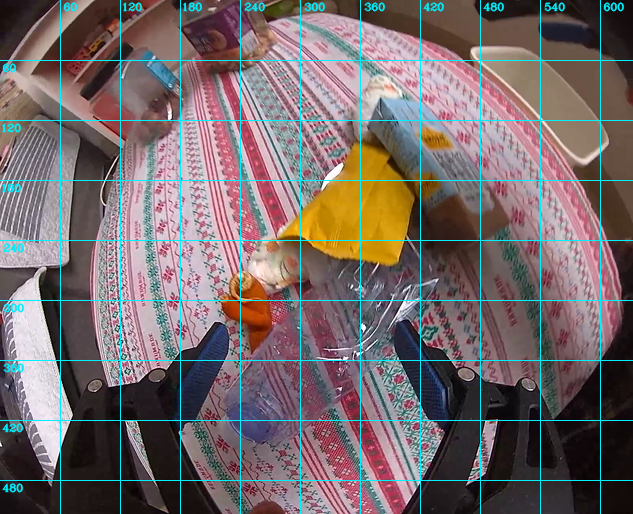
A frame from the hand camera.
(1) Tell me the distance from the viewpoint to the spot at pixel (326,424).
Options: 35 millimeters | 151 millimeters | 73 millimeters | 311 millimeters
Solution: 151 millimeters
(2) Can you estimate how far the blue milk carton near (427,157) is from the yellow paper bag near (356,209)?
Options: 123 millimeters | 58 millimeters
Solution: 58 millimeters
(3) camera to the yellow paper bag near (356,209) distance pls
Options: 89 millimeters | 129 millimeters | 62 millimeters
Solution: 129 millimeters
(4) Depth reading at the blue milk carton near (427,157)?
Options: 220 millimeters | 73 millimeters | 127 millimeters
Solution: 127 millimeters
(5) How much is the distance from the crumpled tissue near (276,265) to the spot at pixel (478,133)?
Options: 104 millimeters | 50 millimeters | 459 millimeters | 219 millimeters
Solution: 219 millimeters
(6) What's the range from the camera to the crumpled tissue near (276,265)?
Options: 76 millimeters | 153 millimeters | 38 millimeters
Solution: 153 millimeters
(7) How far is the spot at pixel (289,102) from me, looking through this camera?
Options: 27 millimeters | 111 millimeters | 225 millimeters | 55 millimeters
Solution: 225 millimeters
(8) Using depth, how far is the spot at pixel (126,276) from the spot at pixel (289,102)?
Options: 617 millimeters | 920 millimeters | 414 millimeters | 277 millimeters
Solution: 277 millimeters
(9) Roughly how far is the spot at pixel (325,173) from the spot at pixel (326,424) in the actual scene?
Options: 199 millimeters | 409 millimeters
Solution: 199 millimeters
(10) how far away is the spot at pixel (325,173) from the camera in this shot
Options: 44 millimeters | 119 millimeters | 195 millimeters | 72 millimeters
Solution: 195 millimeters
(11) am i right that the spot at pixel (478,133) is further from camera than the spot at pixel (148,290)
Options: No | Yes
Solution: No
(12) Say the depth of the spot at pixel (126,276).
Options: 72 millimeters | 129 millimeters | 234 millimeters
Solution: 234 millimeters
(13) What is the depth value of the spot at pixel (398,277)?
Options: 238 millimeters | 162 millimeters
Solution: 162 millimeters
